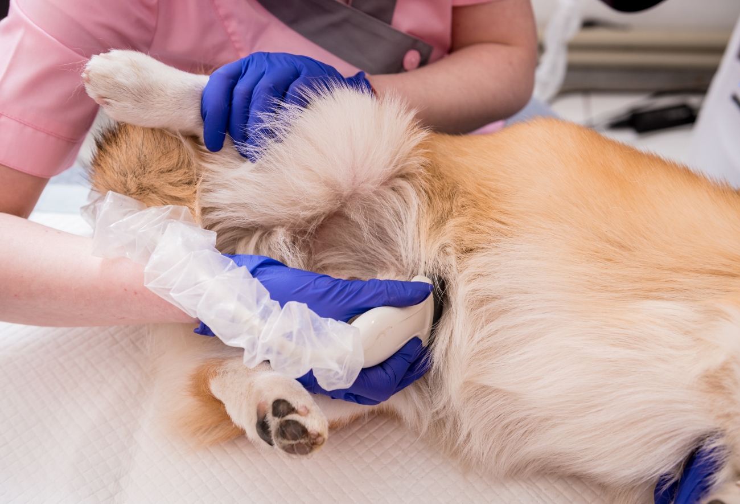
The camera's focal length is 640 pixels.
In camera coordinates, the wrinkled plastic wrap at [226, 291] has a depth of 51 centimetres.
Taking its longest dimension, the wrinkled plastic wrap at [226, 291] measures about 25 centimetres.
